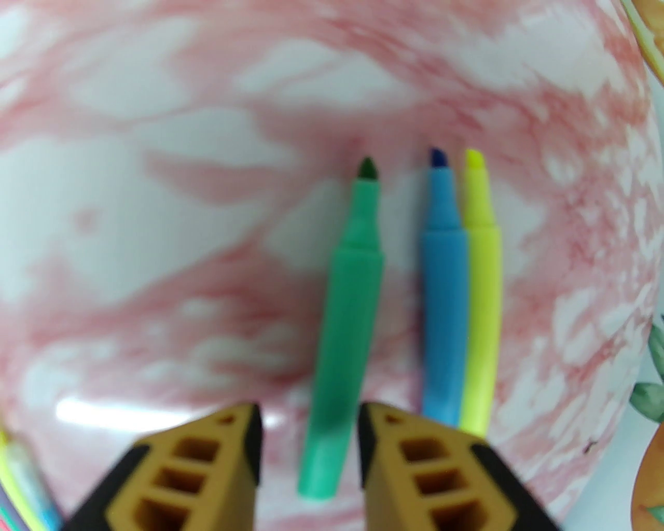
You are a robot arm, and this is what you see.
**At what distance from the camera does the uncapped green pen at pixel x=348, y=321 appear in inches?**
3.8

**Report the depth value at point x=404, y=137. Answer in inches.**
4.2

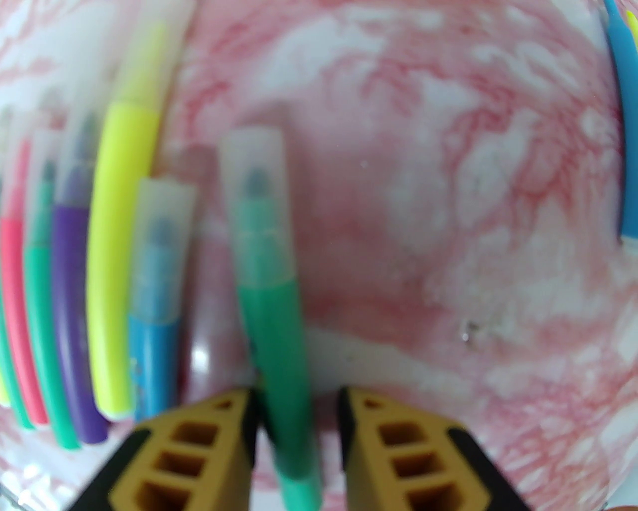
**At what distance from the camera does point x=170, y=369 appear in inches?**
3.2

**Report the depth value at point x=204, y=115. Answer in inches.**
3.2

